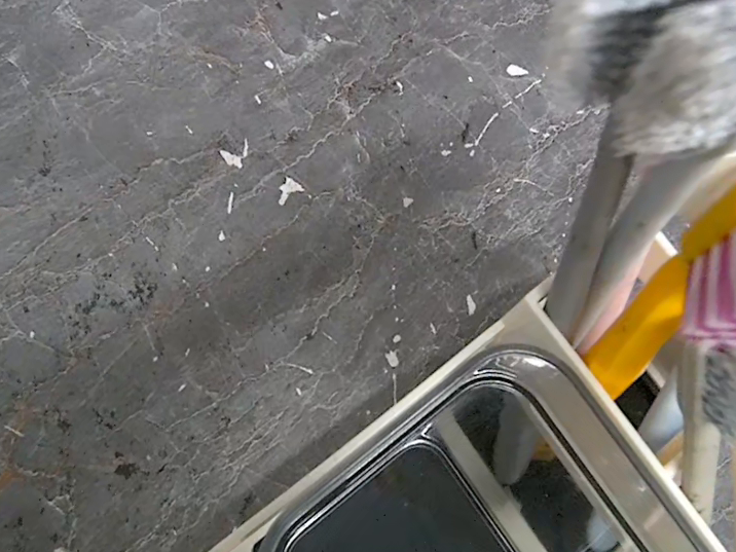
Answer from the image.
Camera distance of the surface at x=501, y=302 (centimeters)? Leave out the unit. 26.3
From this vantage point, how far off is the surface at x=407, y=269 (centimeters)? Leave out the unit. 26.3
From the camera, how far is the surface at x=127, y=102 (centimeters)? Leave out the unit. 26.9
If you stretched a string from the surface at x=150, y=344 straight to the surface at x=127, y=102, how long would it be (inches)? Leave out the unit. 3.6
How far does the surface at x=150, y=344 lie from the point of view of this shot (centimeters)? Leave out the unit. 24.1
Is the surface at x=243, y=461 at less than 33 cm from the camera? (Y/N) Y
